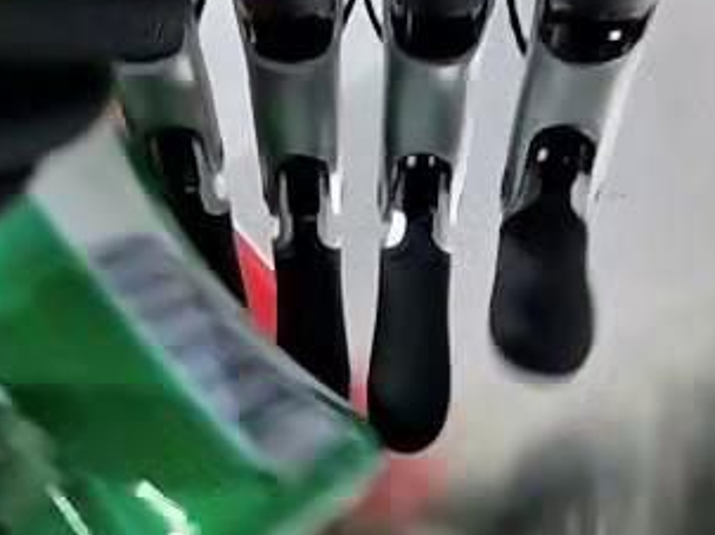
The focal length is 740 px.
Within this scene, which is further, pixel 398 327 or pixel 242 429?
pixel 398 327

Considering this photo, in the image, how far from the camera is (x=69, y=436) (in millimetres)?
98

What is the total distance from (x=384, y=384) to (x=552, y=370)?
1.43 inches

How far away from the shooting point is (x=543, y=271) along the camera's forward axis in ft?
0.454

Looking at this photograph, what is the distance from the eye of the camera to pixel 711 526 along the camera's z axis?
0.226 metres

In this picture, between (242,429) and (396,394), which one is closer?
(242,429)

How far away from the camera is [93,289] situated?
0.104 m

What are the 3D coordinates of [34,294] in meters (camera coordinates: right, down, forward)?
(-0.044, 0.004, 0.103)

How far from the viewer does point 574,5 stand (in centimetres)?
10.3

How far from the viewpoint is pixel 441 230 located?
0.149 m

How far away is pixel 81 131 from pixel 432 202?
0.091 meters

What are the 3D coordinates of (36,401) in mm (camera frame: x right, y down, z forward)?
(-43, 18, 99)

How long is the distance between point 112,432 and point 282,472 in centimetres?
2.4

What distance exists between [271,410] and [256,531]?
1.7 centimetres

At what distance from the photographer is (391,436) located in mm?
166

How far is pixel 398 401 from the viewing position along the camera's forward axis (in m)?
0.159

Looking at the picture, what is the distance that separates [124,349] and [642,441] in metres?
0.199

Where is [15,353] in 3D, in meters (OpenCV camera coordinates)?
(-0.046, 0.012, 0.101)

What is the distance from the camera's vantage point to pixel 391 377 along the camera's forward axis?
0.159 meters

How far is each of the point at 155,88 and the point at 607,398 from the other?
184 millimetres
